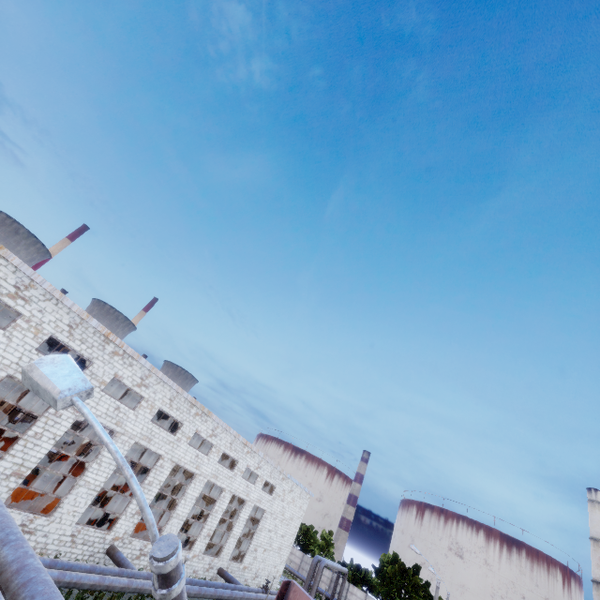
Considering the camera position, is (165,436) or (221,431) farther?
(221,431)

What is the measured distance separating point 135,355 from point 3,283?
790 centimetres

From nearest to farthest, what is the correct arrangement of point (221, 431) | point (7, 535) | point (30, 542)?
point (7, 535)
point (30, 542)
point (221, 431)

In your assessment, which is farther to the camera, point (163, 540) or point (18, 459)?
point (18, 459)

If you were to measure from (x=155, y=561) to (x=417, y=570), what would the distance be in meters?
65.3

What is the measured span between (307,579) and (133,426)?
3326 centimetres

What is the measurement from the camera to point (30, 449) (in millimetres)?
16094

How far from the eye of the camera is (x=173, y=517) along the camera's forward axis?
24.0 meters

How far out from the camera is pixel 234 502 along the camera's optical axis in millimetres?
36844

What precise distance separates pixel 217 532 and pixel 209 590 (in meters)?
15.0

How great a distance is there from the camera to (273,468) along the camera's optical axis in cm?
3478

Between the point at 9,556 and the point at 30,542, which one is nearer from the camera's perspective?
the point at 9,556

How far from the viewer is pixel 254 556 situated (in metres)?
33.1

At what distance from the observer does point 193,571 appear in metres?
26.1

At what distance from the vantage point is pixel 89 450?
5112cm

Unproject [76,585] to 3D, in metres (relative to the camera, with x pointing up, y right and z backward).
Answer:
(-13.71, -10.74, -14.41)

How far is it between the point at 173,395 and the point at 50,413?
25.4ft

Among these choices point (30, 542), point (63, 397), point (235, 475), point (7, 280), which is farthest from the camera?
point (235, 475)

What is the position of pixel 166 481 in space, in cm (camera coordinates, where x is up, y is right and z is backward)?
(-2557, -1883, -4228)

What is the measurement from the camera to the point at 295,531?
132 ft

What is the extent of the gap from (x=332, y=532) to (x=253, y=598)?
117 feet

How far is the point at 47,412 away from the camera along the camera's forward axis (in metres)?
16.6

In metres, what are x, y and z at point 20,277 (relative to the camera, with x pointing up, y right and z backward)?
(1.12, -14.18, -15.20)
